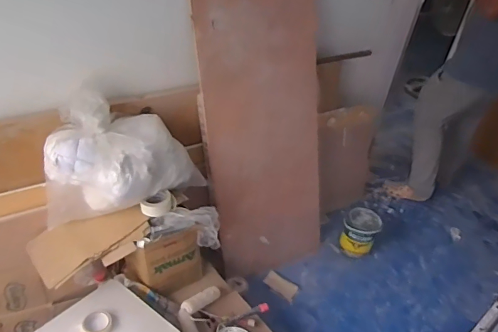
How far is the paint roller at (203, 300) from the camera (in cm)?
163.2
